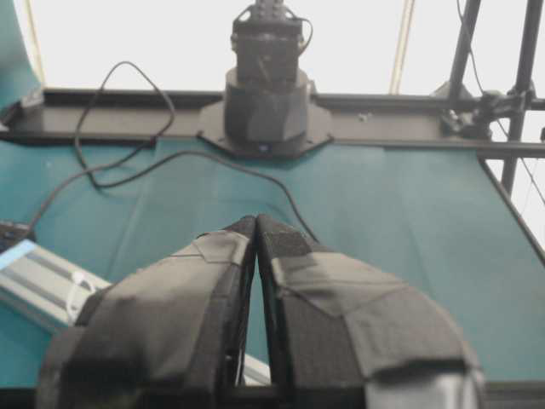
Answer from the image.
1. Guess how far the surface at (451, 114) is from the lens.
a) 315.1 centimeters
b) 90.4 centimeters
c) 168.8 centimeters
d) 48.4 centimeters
b
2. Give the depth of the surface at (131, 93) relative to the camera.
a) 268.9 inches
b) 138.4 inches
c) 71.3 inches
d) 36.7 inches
d
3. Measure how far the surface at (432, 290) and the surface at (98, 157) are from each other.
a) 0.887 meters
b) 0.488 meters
b
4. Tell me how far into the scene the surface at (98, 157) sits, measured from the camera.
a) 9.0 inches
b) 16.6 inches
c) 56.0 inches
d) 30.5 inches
d
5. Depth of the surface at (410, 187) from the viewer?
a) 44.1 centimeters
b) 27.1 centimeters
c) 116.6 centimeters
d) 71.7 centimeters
d
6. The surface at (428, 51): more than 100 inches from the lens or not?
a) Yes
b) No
b
